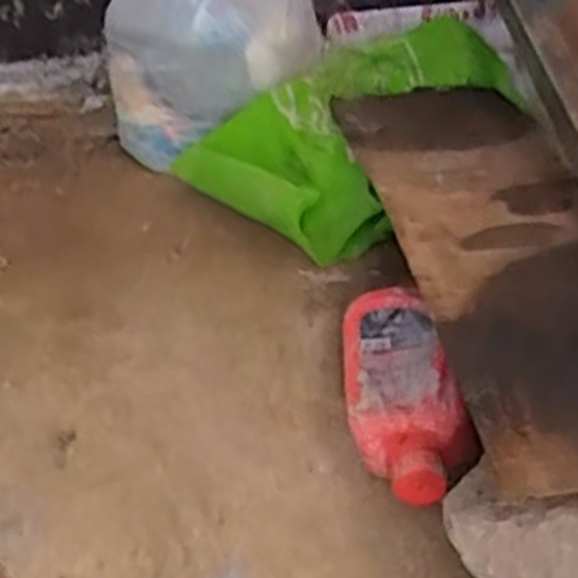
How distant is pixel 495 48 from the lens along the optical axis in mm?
1289

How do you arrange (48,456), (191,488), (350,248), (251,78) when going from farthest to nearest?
(251,78), (350,248), (48,456), (191,488)

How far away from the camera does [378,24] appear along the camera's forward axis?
4.563ft

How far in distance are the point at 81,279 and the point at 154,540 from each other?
435 mm

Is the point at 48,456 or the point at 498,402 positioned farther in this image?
the point at 48,456

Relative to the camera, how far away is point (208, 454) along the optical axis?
29.55 inches

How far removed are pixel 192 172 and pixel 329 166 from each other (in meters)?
0.165

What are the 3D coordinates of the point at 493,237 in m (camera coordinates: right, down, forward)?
(0.170, -0.043, 0.749)

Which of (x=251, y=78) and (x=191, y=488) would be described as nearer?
(x=191, y=488)

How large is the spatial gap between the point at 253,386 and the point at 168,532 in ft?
0.589

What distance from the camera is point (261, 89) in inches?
44.98

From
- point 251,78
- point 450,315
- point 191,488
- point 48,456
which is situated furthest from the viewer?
point 251,78

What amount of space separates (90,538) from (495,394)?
33.2cm

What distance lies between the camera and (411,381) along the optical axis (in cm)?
68.9

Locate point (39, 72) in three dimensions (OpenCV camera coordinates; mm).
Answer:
(-390, -338, 1552)

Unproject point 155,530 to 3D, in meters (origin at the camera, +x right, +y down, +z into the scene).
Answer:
(-0.100, 0.183, 0.686)

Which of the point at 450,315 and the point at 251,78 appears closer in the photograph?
the point at 450,315

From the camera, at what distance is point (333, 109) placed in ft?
3.783

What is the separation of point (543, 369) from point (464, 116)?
55.3cm

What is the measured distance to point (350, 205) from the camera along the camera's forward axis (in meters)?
1.036

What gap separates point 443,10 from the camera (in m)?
1.346

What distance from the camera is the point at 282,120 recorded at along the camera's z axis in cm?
111.9

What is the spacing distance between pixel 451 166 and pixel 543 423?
44.0cm
